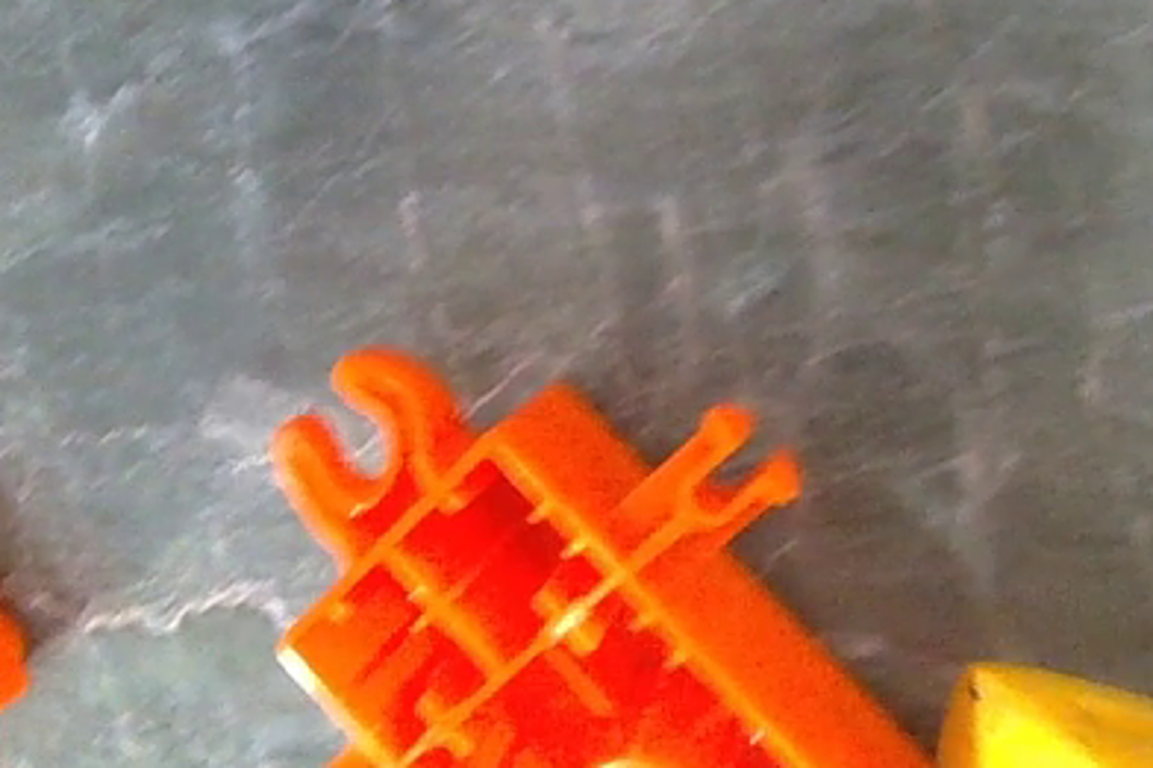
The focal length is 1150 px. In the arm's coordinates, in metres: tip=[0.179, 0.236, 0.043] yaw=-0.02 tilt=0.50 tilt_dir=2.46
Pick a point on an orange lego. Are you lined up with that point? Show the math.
Orange lego: at (551, 666)
Going straight down, the gripper lands at: (512, 664)
Error right in the image ≈ 0.001 m
Error up in the image ≈ -0.003 m
Image right, in the arm's axes = (cos(yaw), sin(yaw)) = (cos(-0.02), sin(-0.02)) = (1.000, -0.020)
Image up, in the arm's axes = (-sin(yaw), cos(yaw)) = (0.020, 1.000)
Move = error right · image right + error up · image up = 0.001 · (1.000, -0.020) + (-0.003) · (0.020, 1.000) = (0.001, -0.003) m
Goal = tip + move = (0.179, 0.236) + (0.001, -0.003) = (0.180, 0.233) m
Distance to move = √(0.001² + (-0.003)²) = 0.003 m
Lined up (within 0.02 m)? 0.003 < 0.02, so yes
